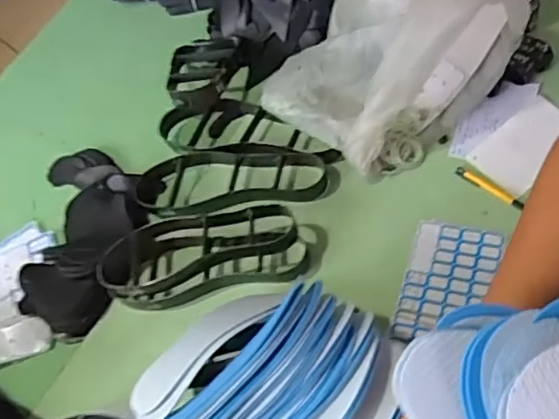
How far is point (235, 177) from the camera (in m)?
0.88
